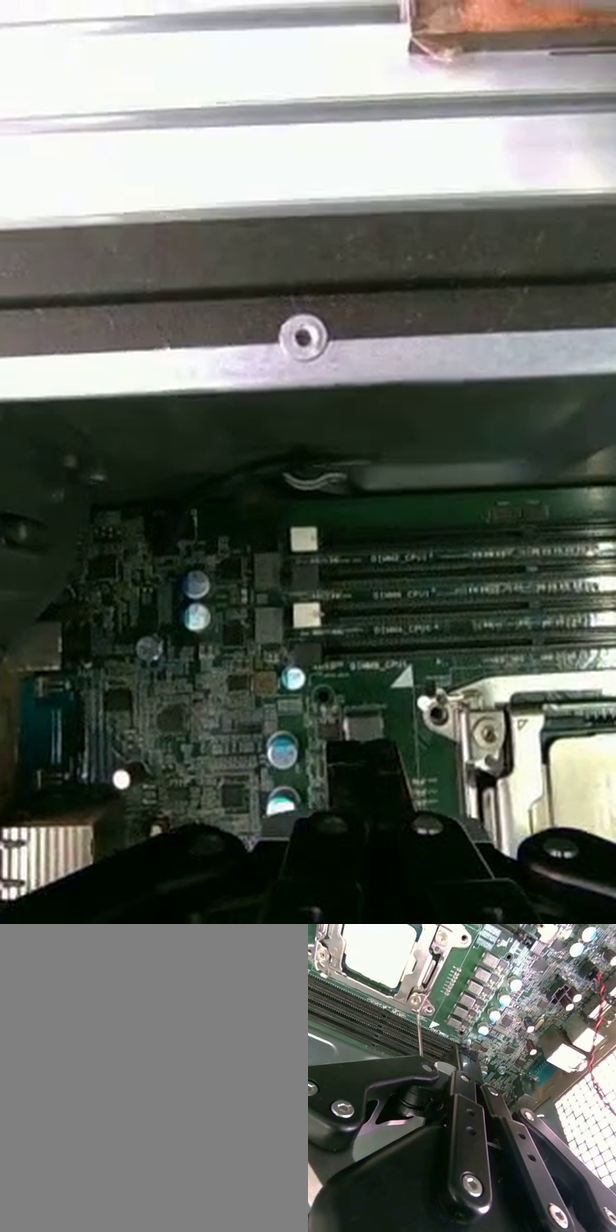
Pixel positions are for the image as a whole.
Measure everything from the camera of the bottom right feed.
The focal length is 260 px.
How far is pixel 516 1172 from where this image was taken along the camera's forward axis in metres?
0.081

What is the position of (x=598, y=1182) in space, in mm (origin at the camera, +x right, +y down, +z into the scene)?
(51, 39, 98)

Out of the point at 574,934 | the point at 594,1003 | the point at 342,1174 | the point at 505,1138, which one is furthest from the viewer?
the point at 594,1003

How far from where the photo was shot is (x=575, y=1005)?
0.627 feet

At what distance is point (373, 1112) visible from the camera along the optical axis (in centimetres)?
9.5

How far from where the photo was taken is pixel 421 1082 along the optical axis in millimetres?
107

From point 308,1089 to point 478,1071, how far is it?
0.310 ft

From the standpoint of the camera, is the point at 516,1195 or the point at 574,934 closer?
the point at 516,1195

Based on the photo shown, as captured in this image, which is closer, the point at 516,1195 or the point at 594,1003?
the point at 516,1195

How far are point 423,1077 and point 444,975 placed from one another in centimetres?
10.2

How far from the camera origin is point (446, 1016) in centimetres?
20.0

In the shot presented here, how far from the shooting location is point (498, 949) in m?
0.168

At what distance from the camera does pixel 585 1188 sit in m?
0.092

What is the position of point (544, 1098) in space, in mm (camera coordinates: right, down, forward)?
(68, 17, 216)

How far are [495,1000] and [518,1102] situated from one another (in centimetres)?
8.9

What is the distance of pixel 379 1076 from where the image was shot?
0.093m
